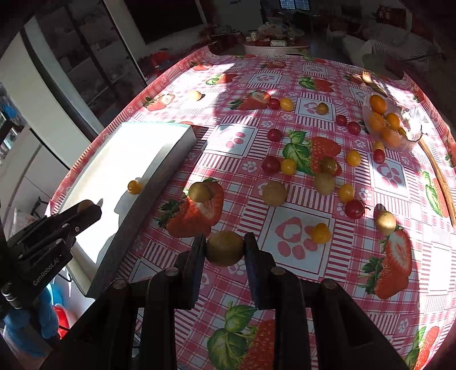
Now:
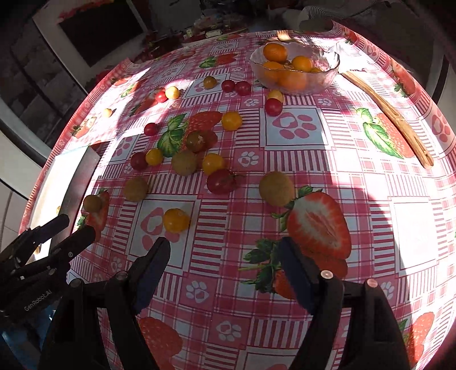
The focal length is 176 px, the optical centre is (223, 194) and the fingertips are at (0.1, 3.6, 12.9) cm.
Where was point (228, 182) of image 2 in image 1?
[362, 212]
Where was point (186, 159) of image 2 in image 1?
[330, 182]
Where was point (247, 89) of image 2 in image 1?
[358, 131]
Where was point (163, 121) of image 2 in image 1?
[282, 131]
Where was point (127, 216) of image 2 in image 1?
[255, 217]
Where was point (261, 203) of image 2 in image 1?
[373, 231]
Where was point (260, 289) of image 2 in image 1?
[367, 291]
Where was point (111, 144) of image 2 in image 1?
[212, 132]
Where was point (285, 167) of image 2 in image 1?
[386, 207]
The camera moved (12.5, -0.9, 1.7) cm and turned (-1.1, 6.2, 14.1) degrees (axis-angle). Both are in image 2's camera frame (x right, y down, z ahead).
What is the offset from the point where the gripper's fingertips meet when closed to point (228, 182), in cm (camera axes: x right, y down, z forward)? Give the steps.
In image 1: (362, 212)
Lens distortion: too large to triangulate
Depth by eye ≈ 13.7 cm
Right of the camera = (x - centre x) × depth / focal length = (228 - 223) × 13.7 / 176 = 0.4 cm
Down from the camera = (y - centre y) × depth / focal length = (182 - 194) × 13.7 / 176 = -0.9 cm
Offset = (right, down, depth) - fingertips = (0.4, -0.9, 13.7) - (0.1, 3.6, 12.9) = (0.3, -4.5, 0.8) cm
Between the fingers? no
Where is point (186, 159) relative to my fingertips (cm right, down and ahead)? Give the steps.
In image 1: (330, 182)
Lens distortion: too large to triangulate
Depth by eye ≈ 15.7 cm
Right of the camera = (x - centre x) × depth / focal length = (186 - 223) × 15.7 / 176 = -3.3 cm
Down from the camera = (y - centre y) × depth / focal length = (159 - 194) × 15.7 / 176 = -3.1 cm
Offset = (right, down, depth) - fingertips = (-3.3, -3.1, 15.7) - (0.1, 3.6, 12.9) = (-3.4, -6.7, 2.8) cm
Between the fingers? no
